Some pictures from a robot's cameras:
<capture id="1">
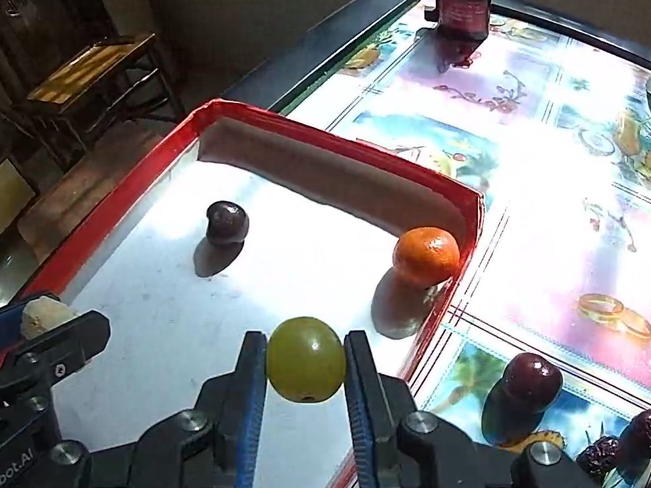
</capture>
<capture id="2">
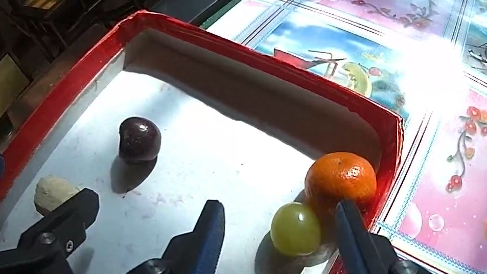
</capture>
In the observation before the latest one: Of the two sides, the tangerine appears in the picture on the right.
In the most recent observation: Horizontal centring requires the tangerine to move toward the left.
